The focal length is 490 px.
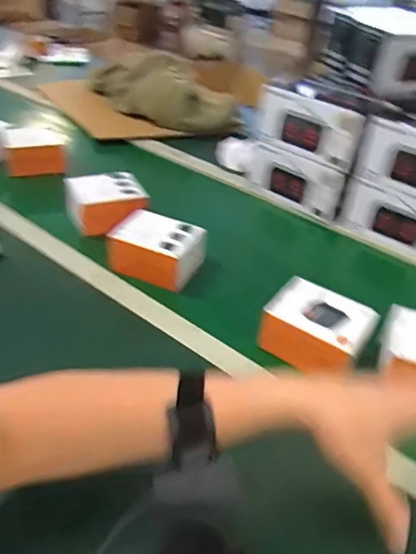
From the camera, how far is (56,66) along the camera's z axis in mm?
1536

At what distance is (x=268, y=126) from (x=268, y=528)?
2.260ft

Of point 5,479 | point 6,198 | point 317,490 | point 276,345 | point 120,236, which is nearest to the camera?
point 5,479

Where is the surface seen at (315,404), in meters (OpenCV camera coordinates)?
(0.085, 0.101, 0.389)

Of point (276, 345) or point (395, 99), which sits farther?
point (395, 99)

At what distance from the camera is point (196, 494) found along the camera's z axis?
38.7cm

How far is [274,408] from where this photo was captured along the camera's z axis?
0.388 m

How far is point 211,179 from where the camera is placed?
40.75 inches

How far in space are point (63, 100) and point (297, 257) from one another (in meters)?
0.817

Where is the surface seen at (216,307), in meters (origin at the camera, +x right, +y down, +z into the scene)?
(0.018, 0.068, 1.106)

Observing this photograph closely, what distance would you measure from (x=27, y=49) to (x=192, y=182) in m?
0.897

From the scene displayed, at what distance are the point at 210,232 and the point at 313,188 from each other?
26.6 cm

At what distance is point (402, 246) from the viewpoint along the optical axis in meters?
0.845

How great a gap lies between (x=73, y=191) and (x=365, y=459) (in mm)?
641

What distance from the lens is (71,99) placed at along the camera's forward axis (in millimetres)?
1366

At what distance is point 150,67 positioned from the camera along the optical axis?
1171 millimetres

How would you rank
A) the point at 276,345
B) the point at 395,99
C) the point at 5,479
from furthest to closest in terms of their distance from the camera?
1. the point at 395,99
2. the point at 276,345
3. the point at 5,479

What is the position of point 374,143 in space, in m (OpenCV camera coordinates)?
(0.270, -0.216, 0.806)

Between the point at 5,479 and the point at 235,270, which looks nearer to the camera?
the point at 5,479

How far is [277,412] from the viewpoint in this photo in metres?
0.389

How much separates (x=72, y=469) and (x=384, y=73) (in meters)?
0.850

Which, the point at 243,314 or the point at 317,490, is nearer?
the point at 317,490

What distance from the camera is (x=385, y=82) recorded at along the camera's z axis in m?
0.914
